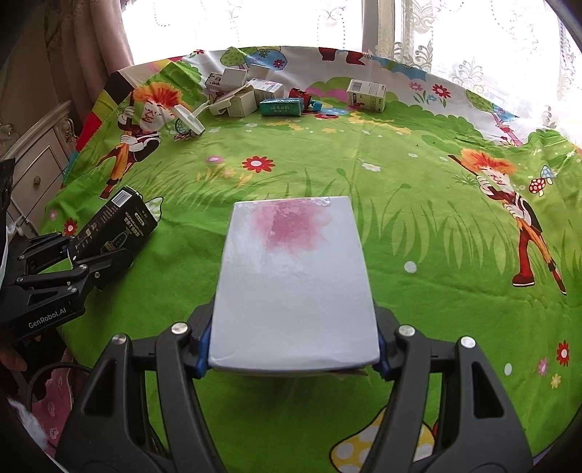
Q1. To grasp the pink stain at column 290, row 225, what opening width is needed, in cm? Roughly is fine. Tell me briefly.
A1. Looks like 4 cm.

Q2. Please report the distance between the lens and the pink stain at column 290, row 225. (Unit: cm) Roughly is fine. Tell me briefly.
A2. That's 11 cm.

